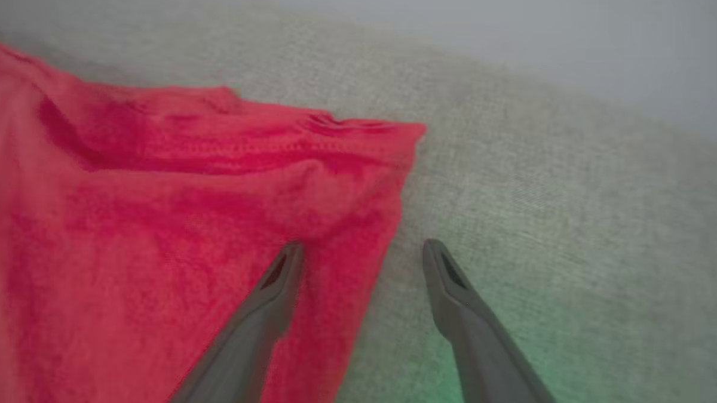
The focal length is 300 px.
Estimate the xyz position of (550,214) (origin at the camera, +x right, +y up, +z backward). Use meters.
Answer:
(0.083, -0.005, -0.128)

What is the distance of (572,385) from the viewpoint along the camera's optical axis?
0.108 metres

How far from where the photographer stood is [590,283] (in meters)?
0.119

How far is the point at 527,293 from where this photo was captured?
0.389ft

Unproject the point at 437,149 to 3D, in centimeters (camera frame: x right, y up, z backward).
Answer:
(3.6, 2.4, -13.4)

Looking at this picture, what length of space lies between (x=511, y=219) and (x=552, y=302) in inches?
1.43

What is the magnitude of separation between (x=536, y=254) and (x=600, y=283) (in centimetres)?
2.8

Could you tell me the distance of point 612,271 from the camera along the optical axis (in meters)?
0.120

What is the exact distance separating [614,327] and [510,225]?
0.055 m

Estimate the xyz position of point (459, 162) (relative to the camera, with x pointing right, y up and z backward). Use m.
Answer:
(0.045, 0.018, -0.133)

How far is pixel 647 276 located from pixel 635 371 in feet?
0.125

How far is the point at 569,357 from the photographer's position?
11.1cm

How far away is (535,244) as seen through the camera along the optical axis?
12.4 cm

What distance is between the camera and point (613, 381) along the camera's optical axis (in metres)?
0.109

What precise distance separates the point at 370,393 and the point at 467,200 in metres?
0.086

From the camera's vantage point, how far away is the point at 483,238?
4.94 inches

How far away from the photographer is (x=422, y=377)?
11.1cm
